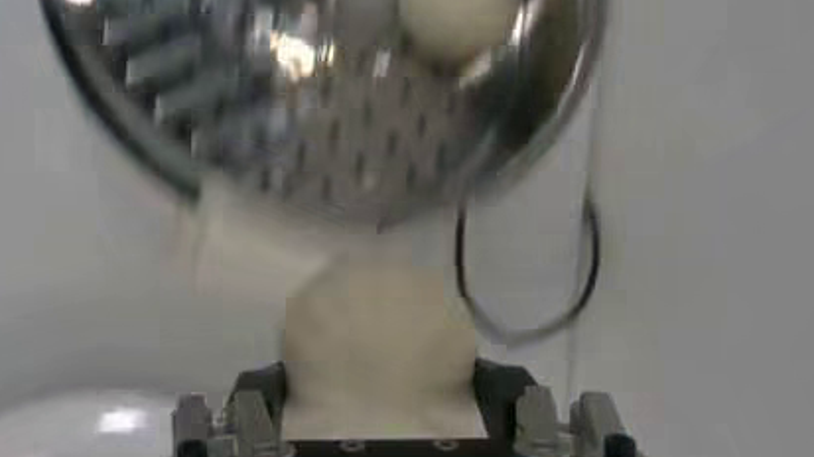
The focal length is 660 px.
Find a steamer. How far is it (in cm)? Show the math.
Location: (310, 36)
Opposite edges: (60, 43), (600, 43)
Size in pixels = 600 - 60 = 540 px
Physical size ≈ 27.6 cm
Depth = focal length · physical size / size in pixels = 660 · 27.6 / 540 = 33.7 cm
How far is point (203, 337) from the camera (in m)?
0.481
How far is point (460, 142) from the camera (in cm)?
39.5
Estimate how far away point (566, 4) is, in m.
0.366
